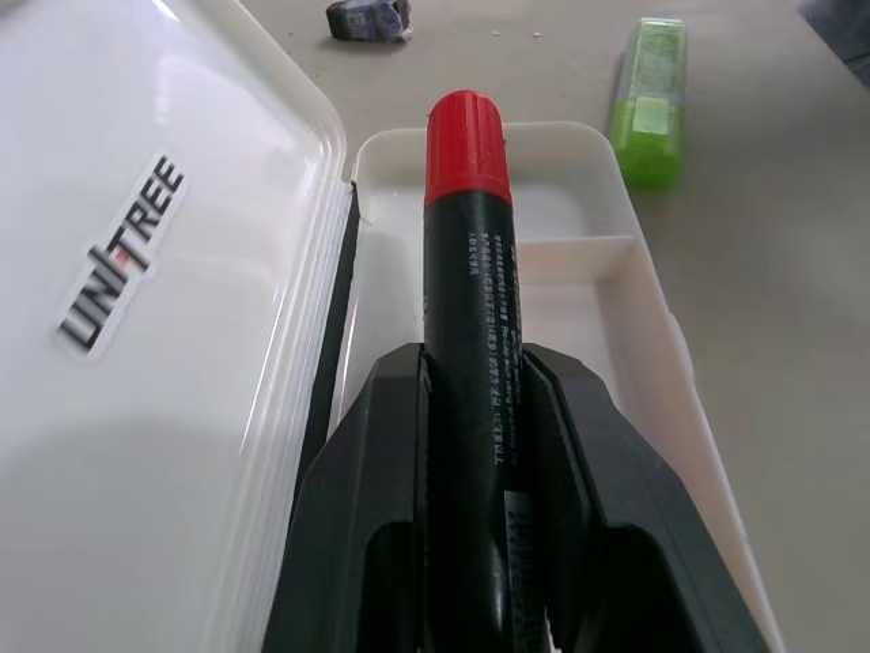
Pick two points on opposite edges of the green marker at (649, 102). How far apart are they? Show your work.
Physical span ≈ 2.4 cm
Opposite edges: (614, 101), (682, 104)
Apparent span = sqrt((682 - 614)^2 + (104 - 101)^2) = 68 px
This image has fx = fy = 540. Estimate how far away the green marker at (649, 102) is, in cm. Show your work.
Distance = focal length * physical span / apparent span = 540 * 2.4 / 68 = 19.1 cm
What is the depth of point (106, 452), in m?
0.088
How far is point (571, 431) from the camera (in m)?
0.069
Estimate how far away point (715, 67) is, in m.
0.240
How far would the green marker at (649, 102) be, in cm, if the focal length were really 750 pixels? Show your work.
Distance = focal length * physical span / apparent span = 750 * 2.4 / 68 = 26.5 cm
